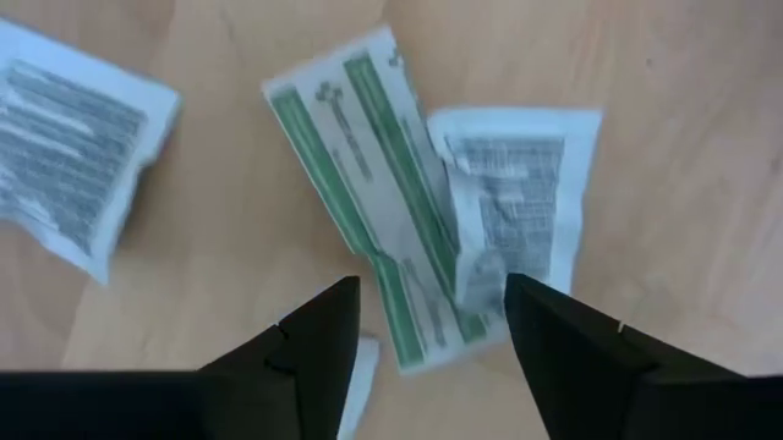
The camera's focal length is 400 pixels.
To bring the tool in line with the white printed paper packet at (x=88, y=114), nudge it left.
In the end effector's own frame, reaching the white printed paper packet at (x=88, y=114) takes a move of 3.5 inches left, 1.8 inches up and 0.3 inches forward.
